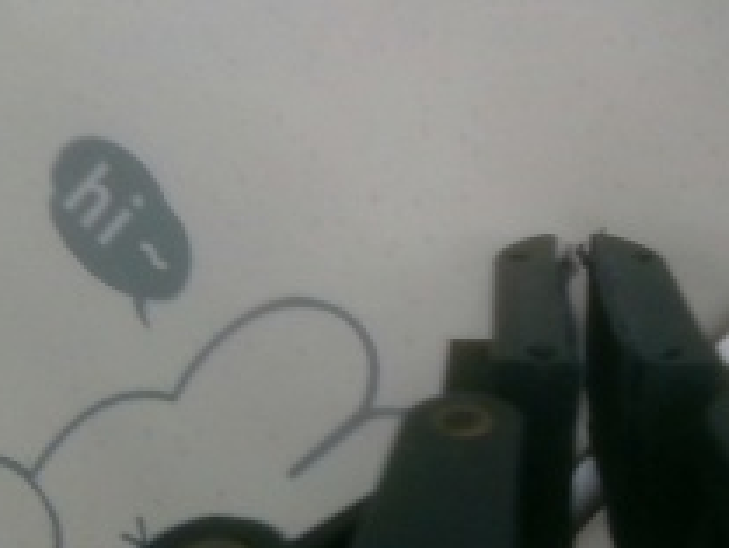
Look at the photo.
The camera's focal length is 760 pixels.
Looking at this photo, what's the depth of point (x=106, y=490) in cm? Tell me briefly. -> That's 13.6 cm.
Looking at this photo, what's the depth of point (x=409, y=465) in cm? Tell me briefly. -> That's 6.5 cm.
Looking at this photo, what's the depth of point (x=556, y=183) in cm? Tell me briefly. -> That's 11.7 cm.
Looking at this photo, what's the depth of point (x=678, y=375) in cm? Tell me briefly. -> That's 6.9 cm.
Looking at this photo, what's the depth of point (x=437, y=40) in cm? Tell me briefly. -> That's 12.3 cm.
Looking at this photo, what's the depth of point (x=347, y=486) in cm? Tell me briefly. -> That's 12.4 cm.
